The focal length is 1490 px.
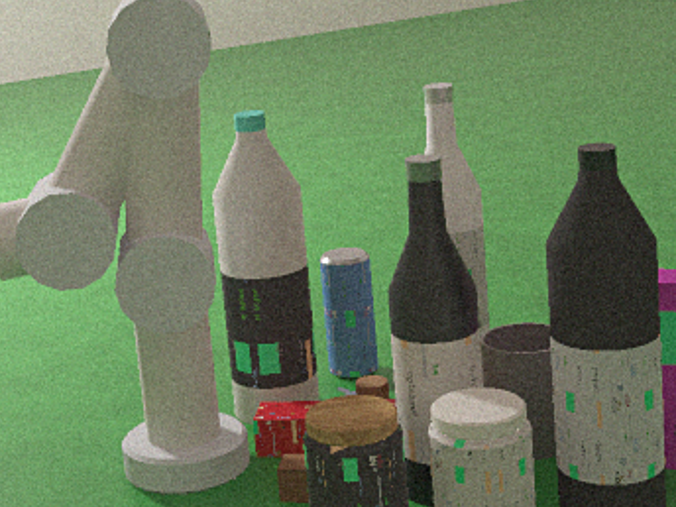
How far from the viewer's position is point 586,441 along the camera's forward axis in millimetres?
1232

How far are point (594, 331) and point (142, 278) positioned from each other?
39.4cm

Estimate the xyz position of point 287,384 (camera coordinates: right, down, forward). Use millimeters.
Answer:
(-50, 130, 1491)

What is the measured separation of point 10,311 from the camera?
192.4 centimetres

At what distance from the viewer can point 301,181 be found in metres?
2.473

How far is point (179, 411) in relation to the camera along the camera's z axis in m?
1.367

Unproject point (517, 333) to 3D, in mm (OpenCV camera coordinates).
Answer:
(170, 75, 1432)

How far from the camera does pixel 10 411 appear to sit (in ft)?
5.217

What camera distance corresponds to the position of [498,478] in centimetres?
119.1

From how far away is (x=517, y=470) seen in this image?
119.8 cm

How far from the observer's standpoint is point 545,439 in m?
1.380

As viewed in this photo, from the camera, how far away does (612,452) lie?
122.7 centimetres

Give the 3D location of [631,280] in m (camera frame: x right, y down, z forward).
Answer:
(0.230, 0.020, 1.188)
